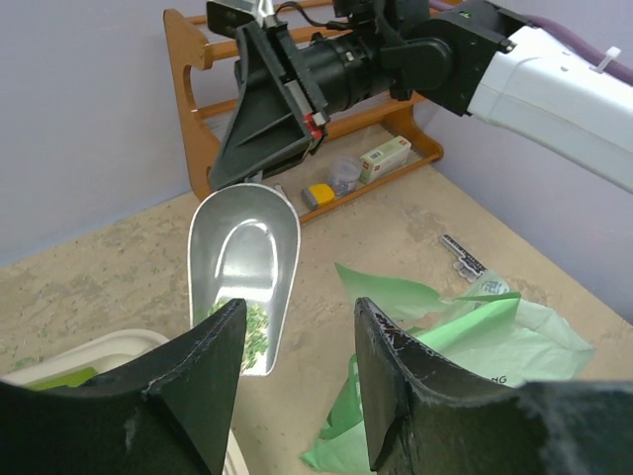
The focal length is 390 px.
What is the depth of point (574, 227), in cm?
67.1
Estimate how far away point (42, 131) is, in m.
0.495
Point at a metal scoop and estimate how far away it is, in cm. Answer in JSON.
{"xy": [248, 257], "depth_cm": 29.6}
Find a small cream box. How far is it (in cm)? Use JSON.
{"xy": [385, 157], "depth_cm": 73.8}
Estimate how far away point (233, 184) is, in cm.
28.9
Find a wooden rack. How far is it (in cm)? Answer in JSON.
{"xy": [183, 80], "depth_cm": 51.6}
